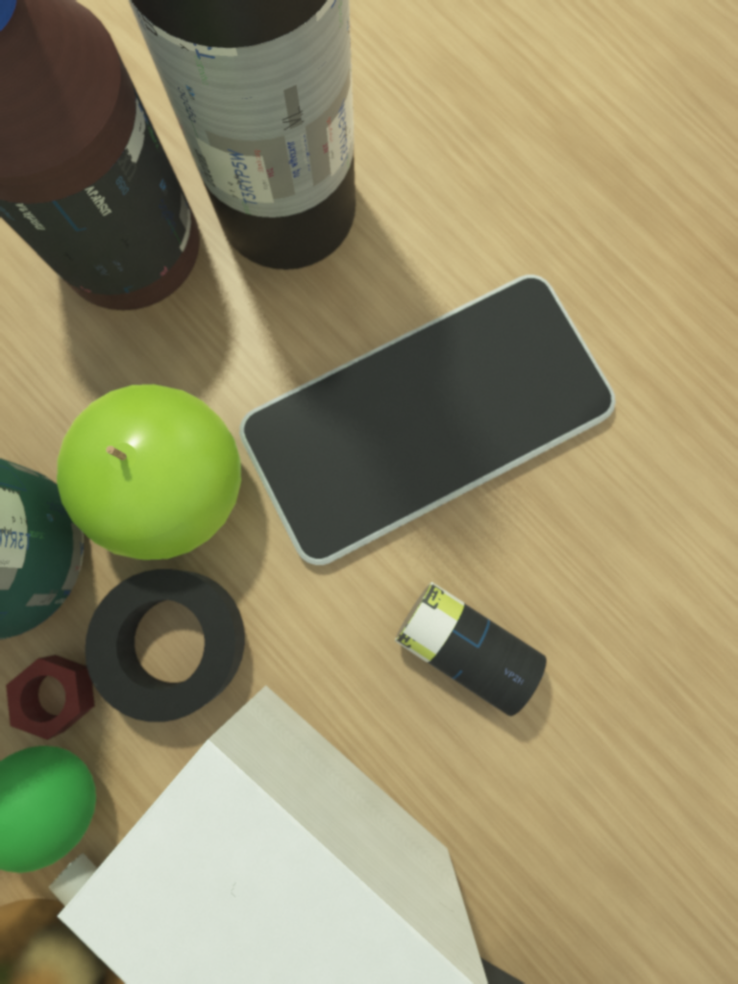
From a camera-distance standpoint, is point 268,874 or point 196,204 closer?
point 268,874

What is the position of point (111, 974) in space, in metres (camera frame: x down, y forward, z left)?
(0.170, 0.229, 0.091)

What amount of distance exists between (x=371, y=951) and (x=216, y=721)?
4.54 inches

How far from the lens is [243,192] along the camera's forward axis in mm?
225

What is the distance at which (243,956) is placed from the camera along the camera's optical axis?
0.15m

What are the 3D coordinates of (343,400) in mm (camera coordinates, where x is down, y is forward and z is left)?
(-37, 260, 10)

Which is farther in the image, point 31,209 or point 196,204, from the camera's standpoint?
point 196,204

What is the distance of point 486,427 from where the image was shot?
0.26m

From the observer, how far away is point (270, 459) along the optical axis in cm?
25.7

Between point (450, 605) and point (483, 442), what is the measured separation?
0.07 metres

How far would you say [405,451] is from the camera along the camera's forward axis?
257mm

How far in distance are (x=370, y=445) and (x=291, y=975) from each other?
17.0 centimetres

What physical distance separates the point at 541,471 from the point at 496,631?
7.1 centimetres

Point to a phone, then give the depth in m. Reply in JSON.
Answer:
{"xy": [425, 418], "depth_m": 0.259}

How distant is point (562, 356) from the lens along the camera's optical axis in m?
0.26

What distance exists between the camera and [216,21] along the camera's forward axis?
15.6 centimetres

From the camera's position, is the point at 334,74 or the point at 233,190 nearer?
the point at 334,74

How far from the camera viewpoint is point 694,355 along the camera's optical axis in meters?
0.27
